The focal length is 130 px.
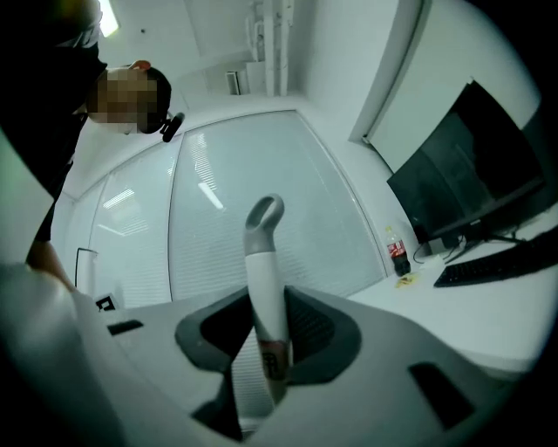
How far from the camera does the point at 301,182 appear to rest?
78.7cm

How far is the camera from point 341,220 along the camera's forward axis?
0.700 m

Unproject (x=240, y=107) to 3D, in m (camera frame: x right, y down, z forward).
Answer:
(-0.365, -1.232, 1.119)

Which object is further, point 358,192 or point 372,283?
point 358,192

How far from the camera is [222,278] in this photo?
59.2 centimetres

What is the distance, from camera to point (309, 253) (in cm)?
63.9

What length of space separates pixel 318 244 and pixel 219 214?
56.3 centimetres

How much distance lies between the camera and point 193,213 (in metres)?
0.709

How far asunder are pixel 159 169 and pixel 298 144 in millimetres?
1139

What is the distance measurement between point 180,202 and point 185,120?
1.185m

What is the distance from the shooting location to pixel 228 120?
3.428ft

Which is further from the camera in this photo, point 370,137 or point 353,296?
point 370,137

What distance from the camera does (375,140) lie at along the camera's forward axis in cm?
78.9

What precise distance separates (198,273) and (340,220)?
81.5 centimetres

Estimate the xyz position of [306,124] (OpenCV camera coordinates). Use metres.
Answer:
(0.290, -0.896, 1.016)

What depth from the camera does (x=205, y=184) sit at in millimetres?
780
